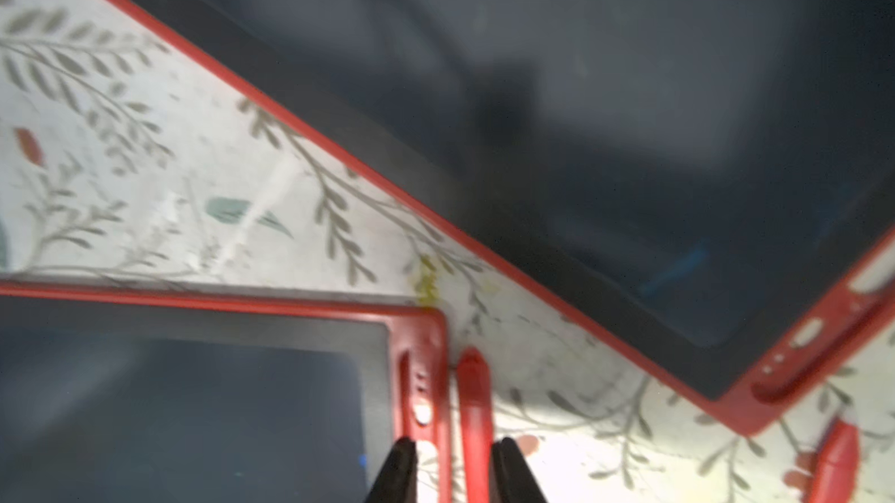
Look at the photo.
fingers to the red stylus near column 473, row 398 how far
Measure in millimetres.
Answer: 15 millimetres
